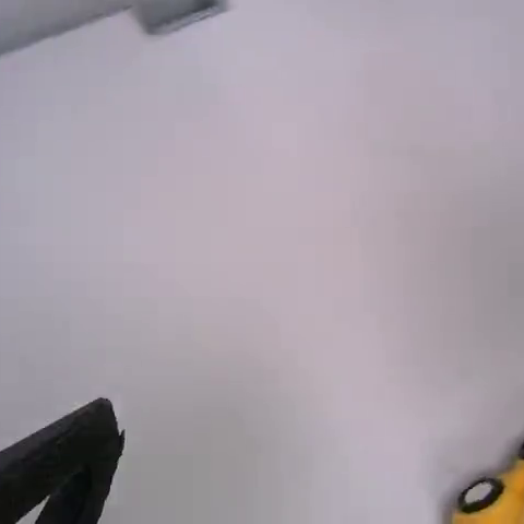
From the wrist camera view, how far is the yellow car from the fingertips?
181 mm
